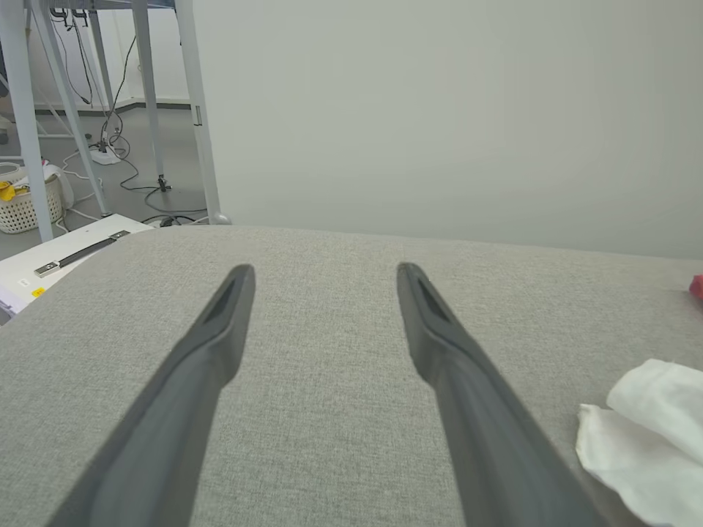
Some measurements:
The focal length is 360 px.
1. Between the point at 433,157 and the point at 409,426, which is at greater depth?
the point at 433,157
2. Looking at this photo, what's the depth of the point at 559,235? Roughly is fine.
approximately 24 inches
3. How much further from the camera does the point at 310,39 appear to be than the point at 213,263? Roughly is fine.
approximately 6 inches
